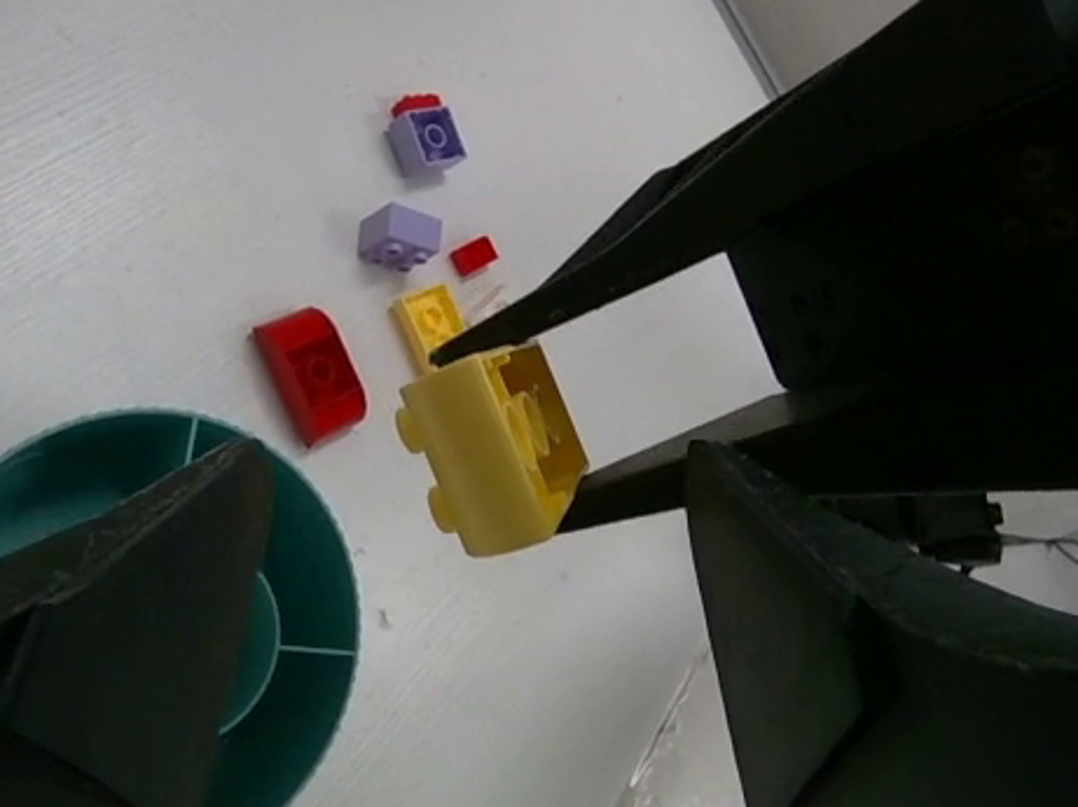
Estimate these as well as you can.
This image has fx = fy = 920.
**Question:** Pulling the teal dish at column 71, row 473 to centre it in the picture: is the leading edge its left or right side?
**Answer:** Right

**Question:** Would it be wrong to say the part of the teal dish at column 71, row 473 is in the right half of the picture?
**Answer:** Yes

